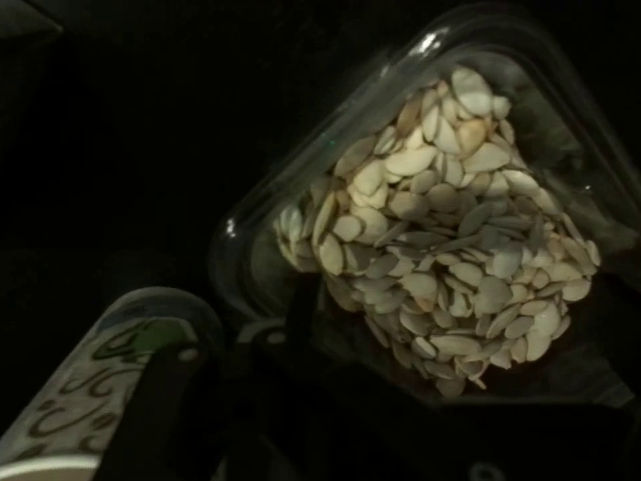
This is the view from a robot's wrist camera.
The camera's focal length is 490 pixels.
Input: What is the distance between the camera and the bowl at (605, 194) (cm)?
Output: about 17.2 cm
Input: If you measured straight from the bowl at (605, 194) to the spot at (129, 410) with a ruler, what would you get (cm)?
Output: about 16.7 cm
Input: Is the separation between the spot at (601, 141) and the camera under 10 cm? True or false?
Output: false
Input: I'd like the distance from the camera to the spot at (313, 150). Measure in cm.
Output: about 15.8 cm
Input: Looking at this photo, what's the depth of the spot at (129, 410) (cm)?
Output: about 9.5 cm
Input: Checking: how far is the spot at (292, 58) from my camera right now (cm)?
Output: about 20.1 cm
